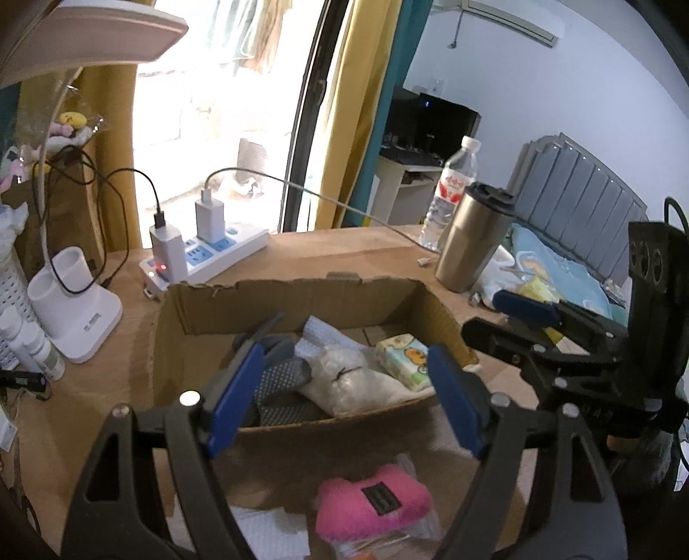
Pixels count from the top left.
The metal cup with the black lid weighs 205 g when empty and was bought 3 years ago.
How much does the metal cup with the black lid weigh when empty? 205 g
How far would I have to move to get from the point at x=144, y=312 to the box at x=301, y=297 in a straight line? 19.1 cm
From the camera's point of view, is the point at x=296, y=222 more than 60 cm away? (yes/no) Yes
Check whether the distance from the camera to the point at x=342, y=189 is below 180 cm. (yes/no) Yes
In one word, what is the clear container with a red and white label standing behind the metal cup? Bottle
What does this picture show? A cluttered desk in a bright room holds an open container of odds and ends, with black and blue gripper jaws reaching in from the edges.
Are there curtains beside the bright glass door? Yes, there are.
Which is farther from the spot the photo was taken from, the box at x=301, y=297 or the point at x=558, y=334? The more distant is the point at x=558, y=334.
